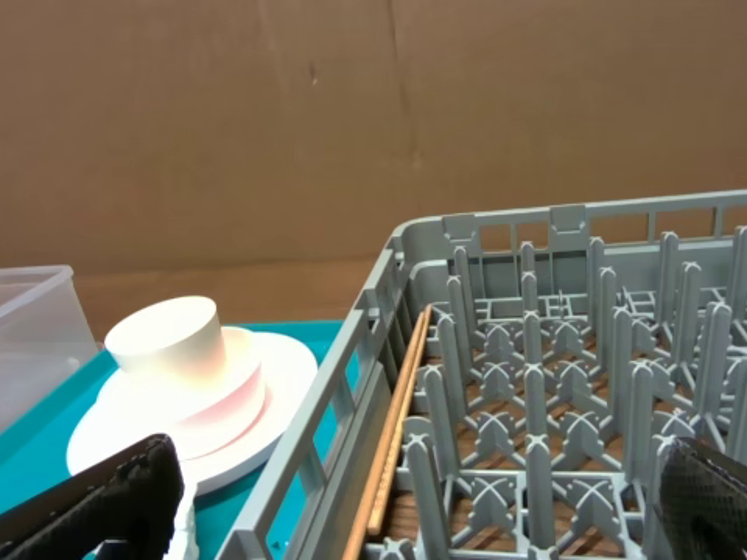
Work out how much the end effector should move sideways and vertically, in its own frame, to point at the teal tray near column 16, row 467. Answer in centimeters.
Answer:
You'd move 31.2 cm left and 22.2 cm down.
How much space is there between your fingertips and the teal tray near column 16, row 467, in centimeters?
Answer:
About 44.0 cm straight-line.
